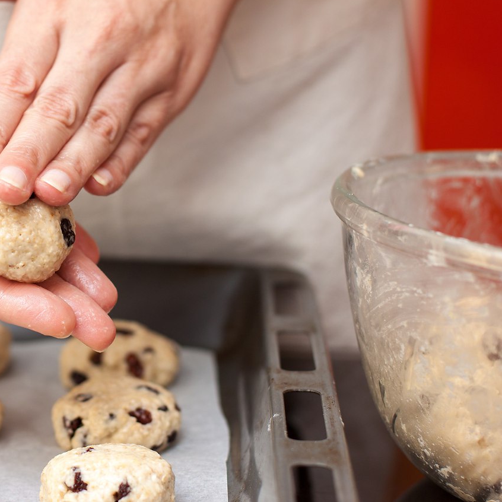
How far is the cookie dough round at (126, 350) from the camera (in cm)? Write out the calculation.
Endpoints: (59, 357), (179, 353)
Physical size ≈ 4.8 cm
Apparent size = √((179 − 59)² + (357 − 353)²) = 120 px
Focal length ≈ 1720 px
Distance = focal length × physical size ÷ apparent size = 1720 × 4.8 ÷ 120 = 68.8 cm
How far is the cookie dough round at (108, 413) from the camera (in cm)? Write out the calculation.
Endpoints: (51, 412), (181, 414)
Physical size ≈ 4.7 cm
Apparent size = √((181 − 51)² + (414 − 412)²) = 130 px
Distance = focal length × physical size ÷ apparent size = 1720 × 4.7 ÷ 130 = 62.2 cm
